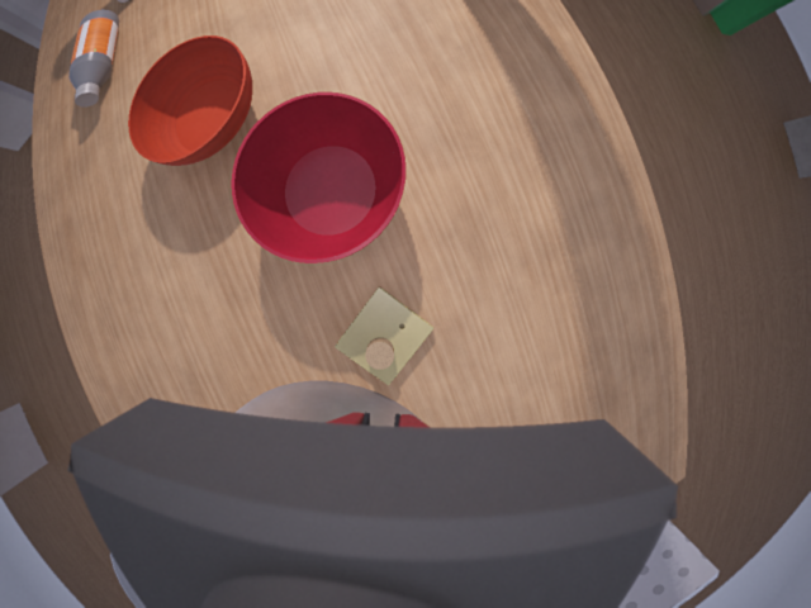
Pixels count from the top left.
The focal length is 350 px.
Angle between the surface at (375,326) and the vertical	90°
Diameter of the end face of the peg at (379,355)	0.022 m
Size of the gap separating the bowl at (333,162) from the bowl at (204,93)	0.026 m
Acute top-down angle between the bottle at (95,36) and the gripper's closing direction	77°
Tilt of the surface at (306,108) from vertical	6°
